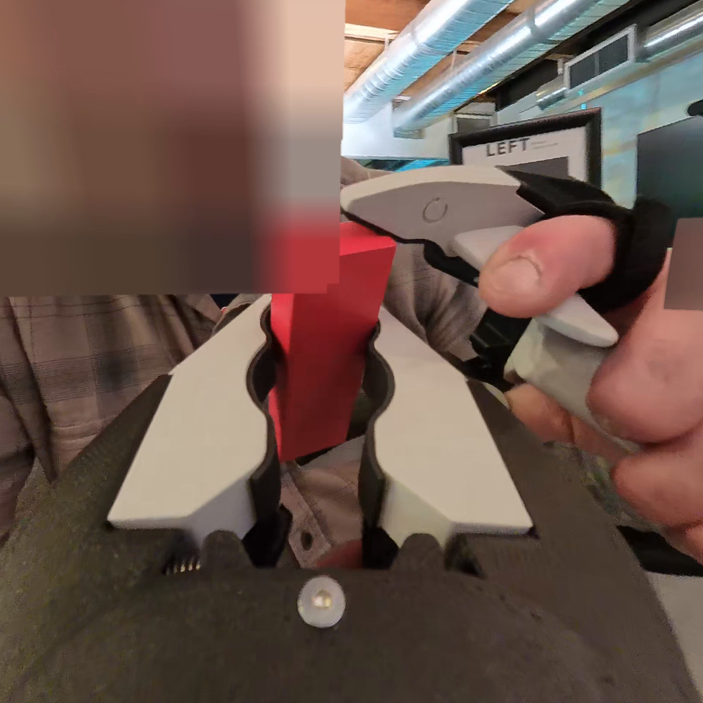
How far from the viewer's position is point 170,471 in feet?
0.226

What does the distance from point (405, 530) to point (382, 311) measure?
0.221 ft

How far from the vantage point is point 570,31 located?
3.249 metres

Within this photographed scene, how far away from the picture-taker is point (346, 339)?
4.54 inches

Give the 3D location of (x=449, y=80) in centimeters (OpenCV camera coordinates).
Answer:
(99.1, -286.0, 403.6)

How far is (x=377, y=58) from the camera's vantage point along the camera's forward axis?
3830mm

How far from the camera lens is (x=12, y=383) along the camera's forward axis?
0.736 ft

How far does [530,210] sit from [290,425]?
3.95 inches

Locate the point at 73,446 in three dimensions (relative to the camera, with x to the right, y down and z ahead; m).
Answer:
(-0.189, 0.063, 0.245)

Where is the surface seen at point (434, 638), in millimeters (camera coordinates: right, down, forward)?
(9, 35, 49)

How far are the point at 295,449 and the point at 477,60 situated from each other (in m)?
4.723

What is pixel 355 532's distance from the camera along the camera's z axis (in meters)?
0.349

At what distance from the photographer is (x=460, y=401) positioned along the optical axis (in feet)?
0.296

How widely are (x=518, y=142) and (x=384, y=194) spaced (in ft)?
2.414

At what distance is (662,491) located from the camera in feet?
0.365

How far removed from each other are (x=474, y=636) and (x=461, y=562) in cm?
1.6

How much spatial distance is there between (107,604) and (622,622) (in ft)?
0.228

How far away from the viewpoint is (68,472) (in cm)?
6.7
